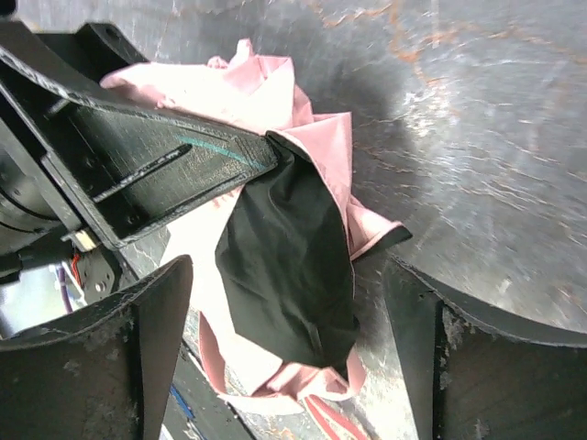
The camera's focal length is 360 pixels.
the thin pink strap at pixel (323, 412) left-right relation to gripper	Right
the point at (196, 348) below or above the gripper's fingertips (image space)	Below
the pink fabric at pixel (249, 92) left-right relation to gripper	Left
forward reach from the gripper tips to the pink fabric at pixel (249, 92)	5.2 cm
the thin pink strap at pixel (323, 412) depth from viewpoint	24.2 cm
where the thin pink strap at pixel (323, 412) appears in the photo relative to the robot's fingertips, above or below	Below
